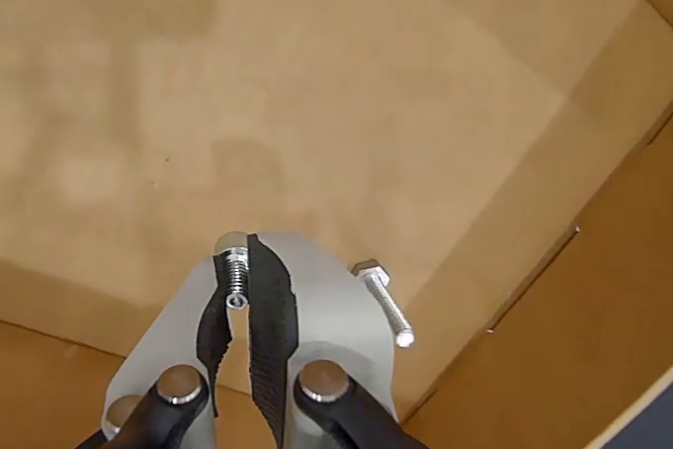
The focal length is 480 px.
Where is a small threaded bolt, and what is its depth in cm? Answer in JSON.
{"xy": [233, 246], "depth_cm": 12.7}
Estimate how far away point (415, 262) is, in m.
0.189
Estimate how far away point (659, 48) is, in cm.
15.5
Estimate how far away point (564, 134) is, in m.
0.167
